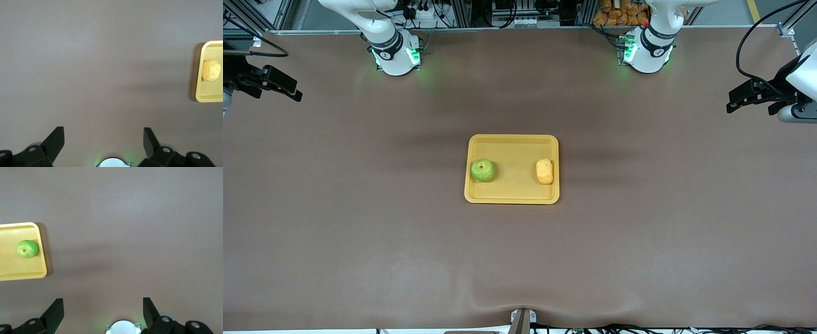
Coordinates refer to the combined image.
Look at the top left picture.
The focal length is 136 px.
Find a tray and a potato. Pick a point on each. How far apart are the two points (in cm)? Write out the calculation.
Tray: pixel (199, 88), depth ≈ 58.6 cm
Potato: pixel (210, 69), depth ≈ 54.9 cm
Difference across the image ≈ 8.2 cm
Depth difference = 58.6 - 54.9 = 3.7 cm
Distance = √(difference across the image² + depth difference²) = √(8.2² + 3.7²) = 9.0 cm
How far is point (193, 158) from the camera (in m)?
0.093
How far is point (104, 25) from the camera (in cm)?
54.0
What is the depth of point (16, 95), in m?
0.614
